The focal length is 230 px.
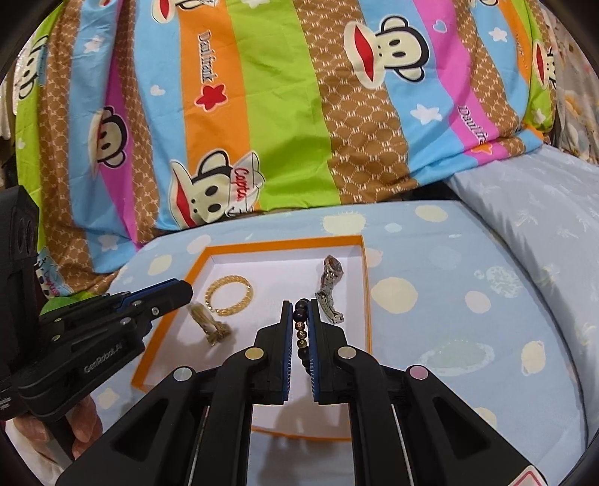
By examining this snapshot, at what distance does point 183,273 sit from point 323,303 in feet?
0.72

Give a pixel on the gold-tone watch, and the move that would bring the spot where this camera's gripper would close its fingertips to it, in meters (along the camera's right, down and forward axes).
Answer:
[210, 325], offset (-0.086, 0.033, 0.068)

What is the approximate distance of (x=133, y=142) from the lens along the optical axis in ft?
1.49

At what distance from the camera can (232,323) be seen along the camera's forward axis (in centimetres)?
22.9

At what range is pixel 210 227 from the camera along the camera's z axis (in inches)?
15.86

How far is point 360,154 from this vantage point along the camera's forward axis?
14.31 inches

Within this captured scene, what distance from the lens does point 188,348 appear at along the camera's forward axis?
8.25 inches

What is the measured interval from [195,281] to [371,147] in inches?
14.05

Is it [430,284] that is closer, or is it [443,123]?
[430,284]

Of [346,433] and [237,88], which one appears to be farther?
[237,88]

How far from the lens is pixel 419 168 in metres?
0.34

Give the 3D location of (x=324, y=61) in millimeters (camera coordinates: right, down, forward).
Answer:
(47, -385, 351)

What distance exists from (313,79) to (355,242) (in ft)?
1.11

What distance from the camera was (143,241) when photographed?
0.48m

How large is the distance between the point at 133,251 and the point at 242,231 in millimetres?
369

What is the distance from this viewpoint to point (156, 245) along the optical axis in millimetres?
409

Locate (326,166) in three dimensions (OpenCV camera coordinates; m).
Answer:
(0.045, -0.149, 0.384)
